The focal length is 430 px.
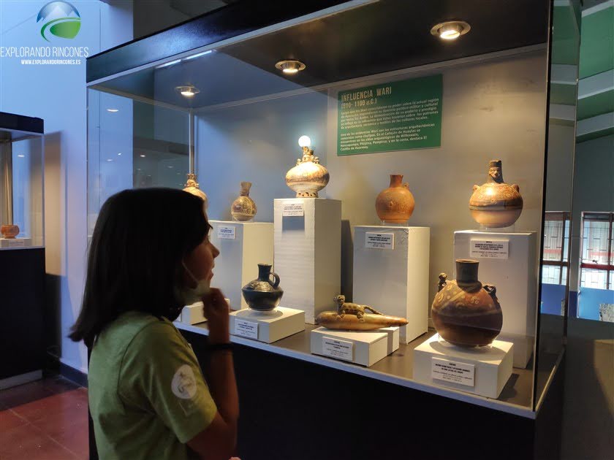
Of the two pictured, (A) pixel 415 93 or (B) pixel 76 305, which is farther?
(B) pixel 76 305

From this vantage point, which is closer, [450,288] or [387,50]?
[450,288]

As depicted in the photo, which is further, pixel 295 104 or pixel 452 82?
pixel 295 104

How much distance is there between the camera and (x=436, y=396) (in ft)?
4.05

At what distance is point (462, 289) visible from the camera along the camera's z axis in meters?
1.30

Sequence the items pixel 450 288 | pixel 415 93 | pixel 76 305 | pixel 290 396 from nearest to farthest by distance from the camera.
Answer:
pixel 450 288, pixel 290 396, pixel 415 93, pixel 76 305

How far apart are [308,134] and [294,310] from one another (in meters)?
0.91

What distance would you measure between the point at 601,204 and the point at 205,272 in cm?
196

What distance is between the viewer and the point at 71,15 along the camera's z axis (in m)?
3.29

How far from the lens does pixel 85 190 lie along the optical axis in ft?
10.4

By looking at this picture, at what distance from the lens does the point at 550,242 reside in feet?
3.89

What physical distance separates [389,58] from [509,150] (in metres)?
0.61

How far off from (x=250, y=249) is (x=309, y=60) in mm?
896

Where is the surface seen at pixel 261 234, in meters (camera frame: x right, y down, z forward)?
(-0.23, 0.02, 2.11)

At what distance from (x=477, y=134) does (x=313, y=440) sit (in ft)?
4.38

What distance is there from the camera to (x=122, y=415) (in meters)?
0.86

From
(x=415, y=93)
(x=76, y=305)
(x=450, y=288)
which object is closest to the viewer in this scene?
(x=450, y=288)

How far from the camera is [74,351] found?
337cm

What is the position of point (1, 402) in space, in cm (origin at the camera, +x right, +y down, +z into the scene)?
(-213, 121, 297)

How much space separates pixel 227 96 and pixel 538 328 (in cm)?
181

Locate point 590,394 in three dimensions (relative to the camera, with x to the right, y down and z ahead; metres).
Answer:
(1.20, 0.70, 1.80)

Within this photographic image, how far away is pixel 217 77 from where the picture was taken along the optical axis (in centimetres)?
200

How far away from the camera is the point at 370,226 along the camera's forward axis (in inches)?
69.9
